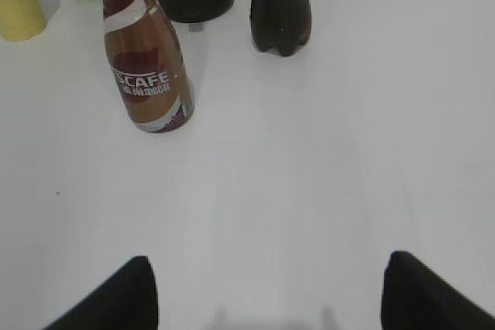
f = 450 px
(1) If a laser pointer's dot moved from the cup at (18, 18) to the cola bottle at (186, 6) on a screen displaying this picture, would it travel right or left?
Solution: right
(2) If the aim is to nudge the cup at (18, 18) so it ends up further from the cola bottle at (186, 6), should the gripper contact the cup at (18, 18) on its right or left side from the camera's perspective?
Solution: right
